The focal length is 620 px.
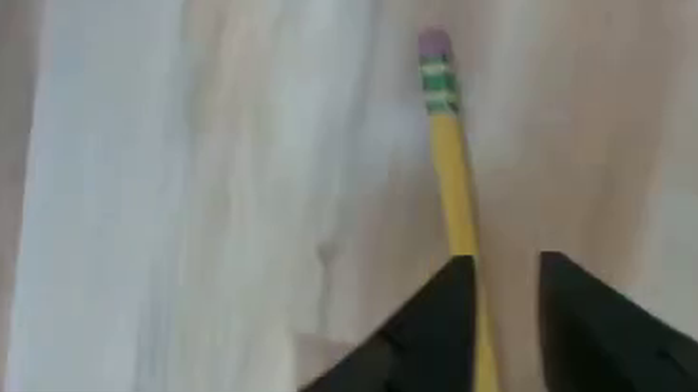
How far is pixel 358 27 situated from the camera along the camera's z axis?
162 mm

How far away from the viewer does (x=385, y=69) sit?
0.161 meters

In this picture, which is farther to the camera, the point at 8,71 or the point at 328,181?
the point at 8,71

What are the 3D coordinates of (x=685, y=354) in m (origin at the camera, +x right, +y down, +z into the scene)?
(0.037, 0.018, 0.063)

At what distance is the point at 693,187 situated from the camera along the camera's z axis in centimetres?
13.7

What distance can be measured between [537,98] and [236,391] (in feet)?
0.388

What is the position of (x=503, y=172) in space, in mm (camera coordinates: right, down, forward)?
(39, -6, 153)

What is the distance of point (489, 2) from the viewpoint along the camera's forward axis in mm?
149

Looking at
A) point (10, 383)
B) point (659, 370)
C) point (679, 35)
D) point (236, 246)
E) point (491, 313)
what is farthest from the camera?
point (10, 383)

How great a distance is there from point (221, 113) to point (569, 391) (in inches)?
5.00

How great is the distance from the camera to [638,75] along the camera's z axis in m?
0.139

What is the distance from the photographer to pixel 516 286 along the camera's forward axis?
15.5 cm

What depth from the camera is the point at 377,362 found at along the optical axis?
68mm

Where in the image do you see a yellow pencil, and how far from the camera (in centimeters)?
(449,162), 15.4 centimeters

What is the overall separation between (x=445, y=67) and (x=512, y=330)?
7.0 cm

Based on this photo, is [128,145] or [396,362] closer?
[396,362]

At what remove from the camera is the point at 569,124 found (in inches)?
5.73

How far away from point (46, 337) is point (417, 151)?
13.0 centimetres
